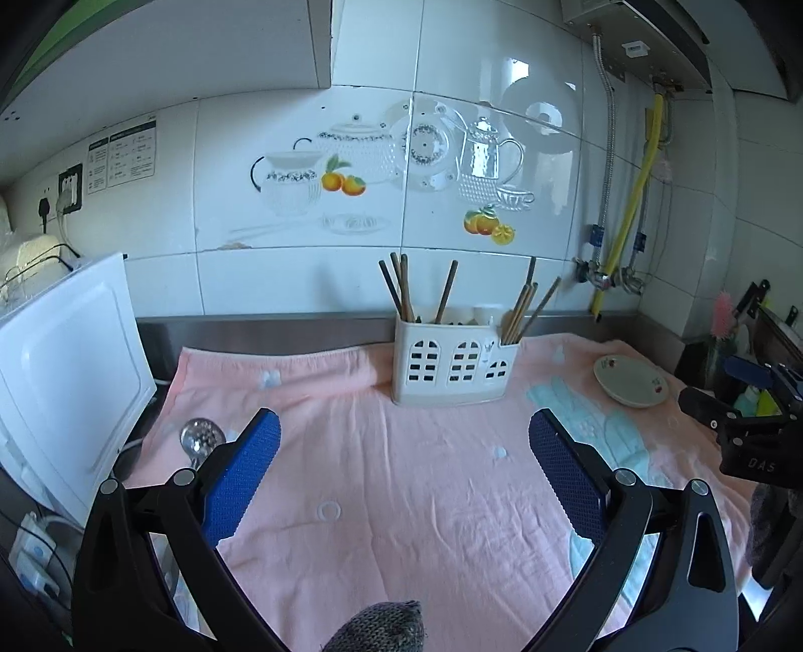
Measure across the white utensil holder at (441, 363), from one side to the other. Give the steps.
Real size ≈ 15.2 cm
Opposite edges: (455, 309), (455, 404)
Apparent size = 404 − 309 = 95 px
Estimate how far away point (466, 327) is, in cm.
42.1
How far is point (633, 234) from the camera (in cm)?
52.2
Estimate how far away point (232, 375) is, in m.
0.45
